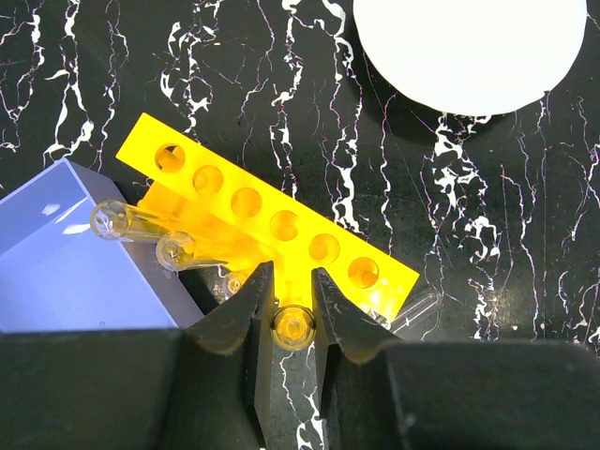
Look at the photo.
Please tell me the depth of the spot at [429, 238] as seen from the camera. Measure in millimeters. ~348 mm
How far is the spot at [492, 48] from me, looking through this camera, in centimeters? ~34.5 cm
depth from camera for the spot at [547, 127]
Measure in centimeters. ~35.8 cm
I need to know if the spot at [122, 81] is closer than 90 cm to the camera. yes
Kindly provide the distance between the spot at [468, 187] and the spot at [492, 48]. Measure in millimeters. ~134 mm
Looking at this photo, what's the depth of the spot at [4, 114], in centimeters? ~35.2 cm
